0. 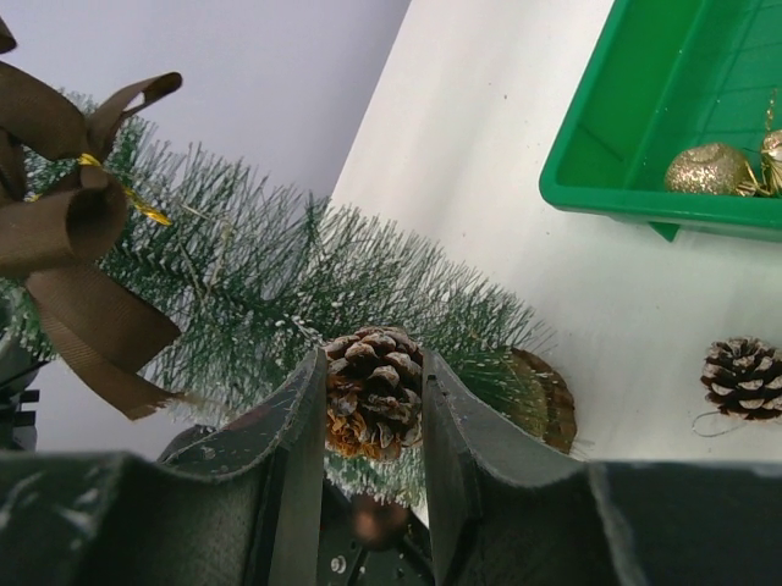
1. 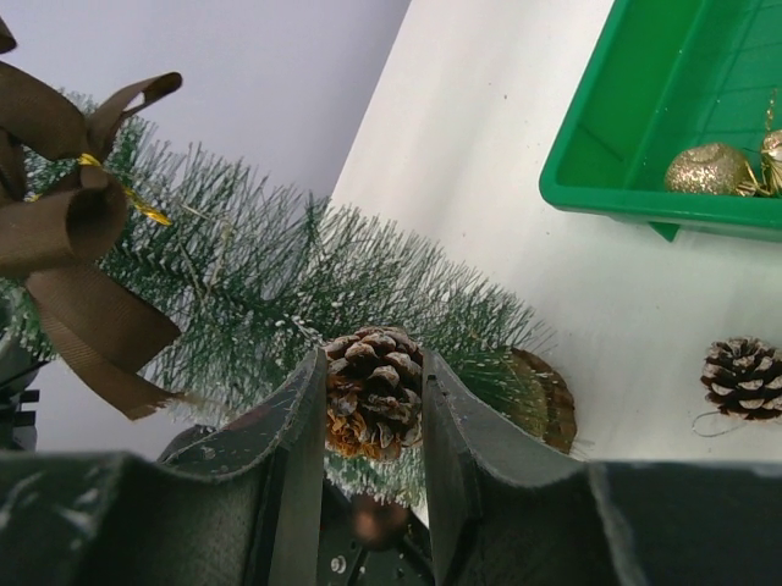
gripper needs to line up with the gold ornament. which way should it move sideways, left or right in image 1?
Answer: Right
